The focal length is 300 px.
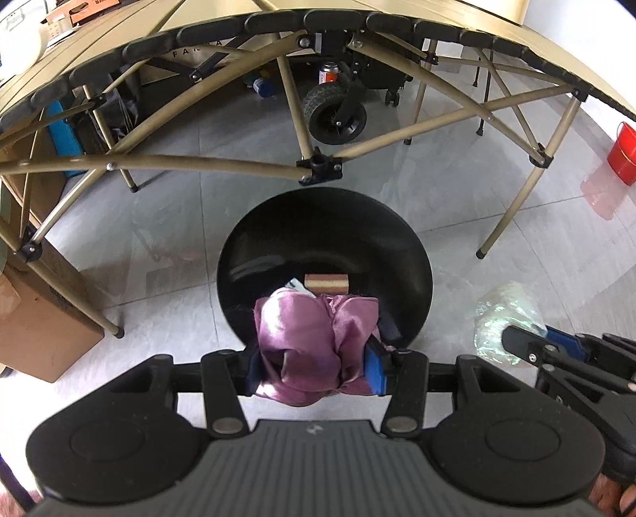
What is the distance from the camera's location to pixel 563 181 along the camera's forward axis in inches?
33.04

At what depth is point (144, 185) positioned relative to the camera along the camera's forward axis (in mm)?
719

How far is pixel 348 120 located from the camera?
76.2 cm

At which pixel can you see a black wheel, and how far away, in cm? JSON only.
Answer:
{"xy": [331, 112], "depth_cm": 73.3}

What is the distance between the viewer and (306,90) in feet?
3.204

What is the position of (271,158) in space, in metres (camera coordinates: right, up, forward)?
(-0.125, 0.294, 0.774)

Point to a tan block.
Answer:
(326, 281)

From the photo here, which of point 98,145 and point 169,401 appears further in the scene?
point 98,145

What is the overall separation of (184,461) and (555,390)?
15.0cm

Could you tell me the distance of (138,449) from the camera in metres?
0.045

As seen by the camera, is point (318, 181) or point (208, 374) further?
point (318, 181)

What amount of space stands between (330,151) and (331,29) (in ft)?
2.330

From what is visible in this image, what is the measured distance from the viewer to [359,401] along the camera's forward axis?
47.3 centimetres

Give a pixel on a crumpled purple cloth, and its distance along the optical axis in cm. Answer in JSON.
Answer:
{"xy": [314, 342], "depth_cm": 12.4}

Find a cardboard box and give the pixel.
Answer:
(36, 318)

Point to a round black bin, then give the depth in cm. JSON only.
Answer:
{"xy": [278, 227], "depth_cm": 35.7}

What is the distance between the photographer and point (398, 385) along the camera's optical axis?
0.259ft

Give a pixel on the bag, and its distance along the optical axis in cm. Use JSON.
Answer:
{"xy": [507, 314], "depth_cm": 17.3}

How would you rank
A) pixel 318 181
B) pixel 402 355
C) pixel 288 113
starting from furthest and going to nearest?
pixel 288 113, pixel 318 181, pixel 402 355

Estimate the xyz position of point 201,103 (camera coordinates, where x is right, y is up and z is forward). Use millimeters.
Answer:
(-437, 611, 944)

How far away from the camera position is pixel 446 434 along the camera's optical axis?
5.4 centimetres

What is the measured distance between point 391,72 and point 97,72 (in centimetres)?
96.8

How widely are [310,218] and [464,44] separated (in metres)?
0.276
